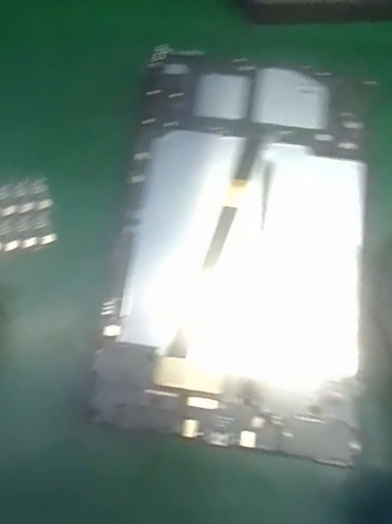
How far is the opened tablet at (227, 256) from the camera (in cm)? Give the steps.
Opposite edges: (227, 59), (227, 448)
True span ≈ 23.8 cm
Span in the image = 448 - 59 = 389 px
Focal length ≈ 470 px
Distance from the camera = focal length × true span / span in the image = 470 × 23.8 / 389 = 28.8 cm
